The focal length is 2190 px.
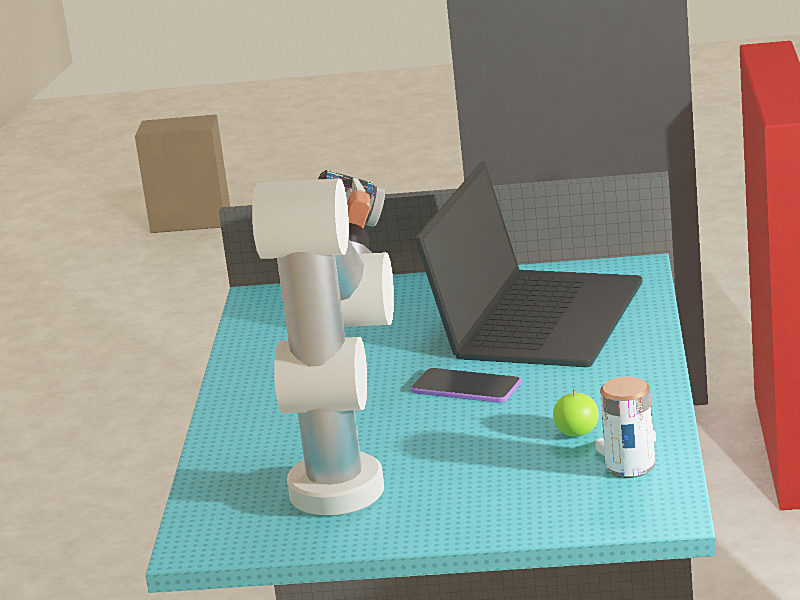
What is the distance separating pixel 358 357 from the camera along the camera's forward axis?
2.87m

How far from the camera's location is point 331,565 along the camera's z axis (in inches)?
110.29

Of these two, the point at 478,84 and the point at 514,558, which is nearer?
the point at 514,558

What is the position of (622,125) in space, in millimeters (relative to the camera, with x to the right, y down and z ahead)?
(494, -388, 4862)

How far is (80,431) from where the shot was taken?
5.36 m

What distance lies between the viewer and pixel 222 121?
24.264ft

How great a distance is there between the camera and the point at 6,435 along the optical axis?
17.643 feet

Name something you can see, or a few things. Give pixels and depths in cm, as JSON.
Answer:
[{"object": "phone", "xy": [466, 385], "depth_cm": 320.4}]

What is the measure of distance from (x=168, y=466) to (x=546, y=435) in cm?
222.4

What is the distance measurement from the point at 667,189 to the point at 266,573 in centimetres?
113.9

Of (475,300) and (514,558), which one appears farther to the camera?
(475,300)

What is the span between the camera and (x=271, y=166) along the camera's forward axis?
22.770 ft

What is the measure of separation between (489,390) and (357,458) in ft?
1.07

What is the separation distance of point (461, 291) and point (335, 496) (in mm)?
560

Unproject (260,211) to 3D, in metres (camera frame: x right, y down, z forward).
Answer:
(-0.176, -0.112, 2.762)

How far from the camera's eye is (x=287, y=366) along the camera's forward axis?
285.0 cm

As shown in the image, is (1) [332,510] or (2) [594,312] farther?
(2) [594,312]

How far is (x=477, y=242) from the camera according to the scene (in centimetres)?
342.9
